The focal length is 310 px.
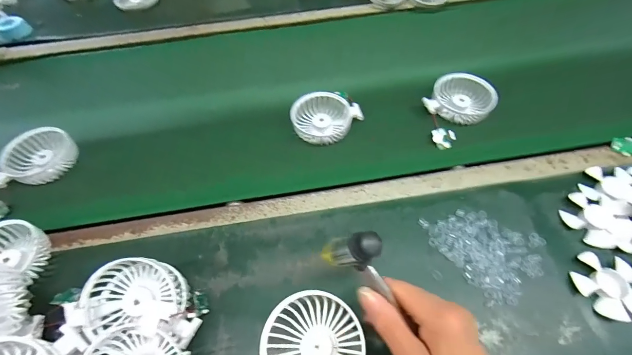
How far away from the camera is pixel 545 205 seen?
404 mm

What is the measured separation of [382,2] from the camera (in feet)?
2.173

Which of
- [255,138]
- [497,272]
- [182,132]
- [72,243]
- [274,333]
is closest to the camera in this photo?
[274,333]

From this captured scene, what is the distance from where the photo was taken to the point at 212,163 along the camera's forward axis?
1.770 ft

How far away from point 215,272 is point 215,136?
0.856ft

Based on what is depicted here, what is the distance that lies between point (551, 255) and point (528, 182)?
10.3cm

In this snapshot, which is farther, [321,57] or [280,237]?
[321,57]

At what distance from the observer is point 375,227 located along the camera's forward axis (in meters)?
0.387

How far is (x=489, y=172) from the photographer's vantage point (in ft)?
1.437

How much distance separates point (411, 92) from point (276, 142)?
281 mm

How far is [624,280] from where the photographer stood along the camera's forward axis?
0.346 metres

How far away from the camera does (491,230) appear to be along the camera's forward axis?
38.4 centimetres

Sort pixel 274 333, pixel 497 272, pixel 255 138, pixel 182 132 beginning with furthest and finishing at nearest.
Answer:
pixel 255 138 > pixel 182 132 > pixel 497 272 > pixel 274 333

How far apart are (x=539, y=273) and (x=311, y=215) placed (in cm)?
27.2

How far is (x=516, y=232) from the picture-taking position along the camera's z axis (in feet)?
1.239

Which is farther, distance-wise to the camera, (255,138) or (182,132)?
(255,138)

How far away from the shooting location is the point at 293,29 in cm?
58.9

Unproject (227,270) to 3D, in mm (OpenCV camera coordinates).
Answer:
(-105, 110, 372)

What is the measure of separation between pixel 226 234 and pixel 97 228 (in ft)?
0.568

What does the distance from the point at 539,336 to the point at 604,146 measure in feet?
1.011

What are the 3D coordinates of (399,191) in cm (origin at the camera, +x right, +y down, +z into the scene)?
(11.1, 1.9, 41.9)

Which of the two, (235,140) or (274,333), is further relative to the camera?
(235,140)

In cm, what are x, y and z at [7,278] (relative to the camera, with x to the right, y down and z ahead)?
(-29.4, 9.6, 29.8)
